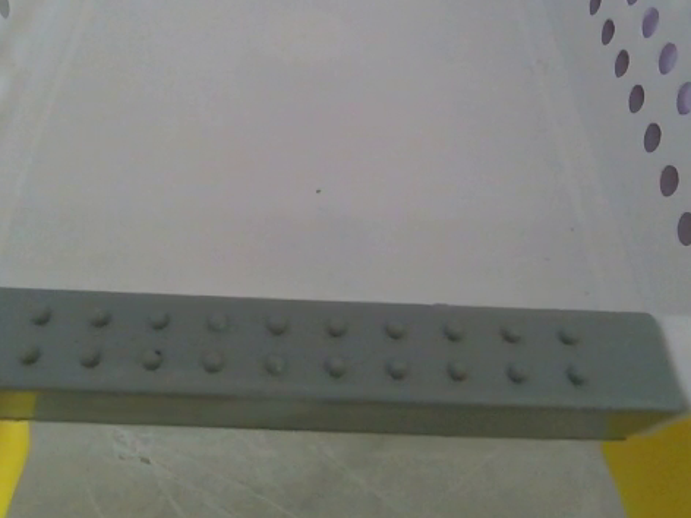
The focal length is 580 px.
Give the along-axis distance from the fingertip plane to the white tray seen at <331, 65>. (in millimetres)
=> 130 mm
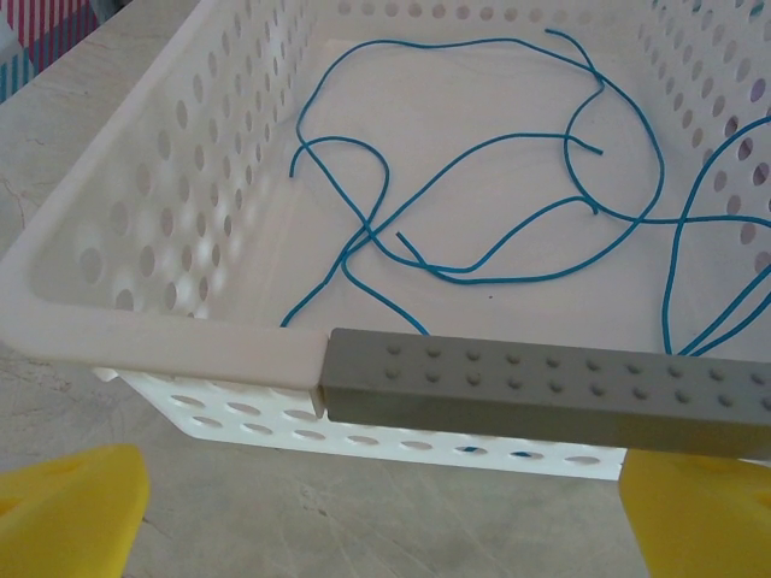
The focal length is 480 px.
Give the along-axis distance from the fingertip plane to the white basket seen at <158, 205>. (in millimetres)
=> 63 mm
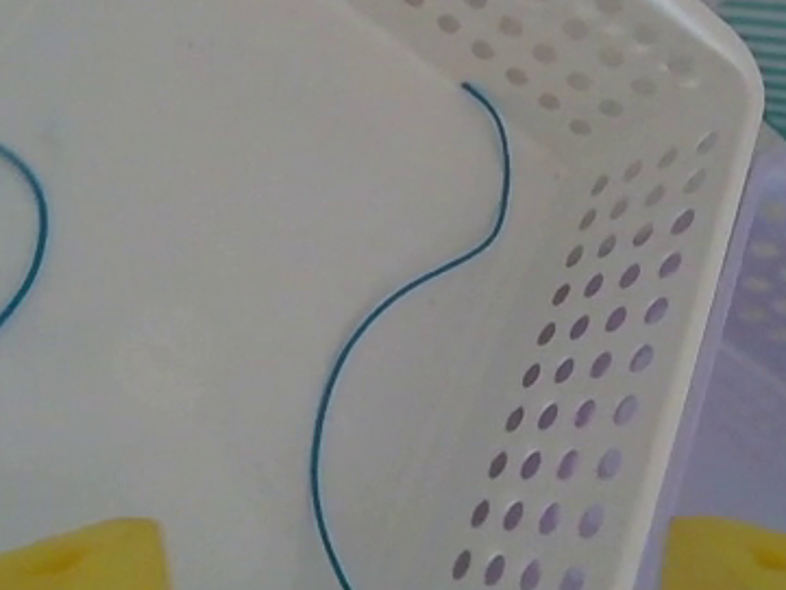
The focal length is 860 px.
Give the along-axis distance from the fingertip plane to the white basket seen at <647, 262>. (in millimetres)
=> 150 mm
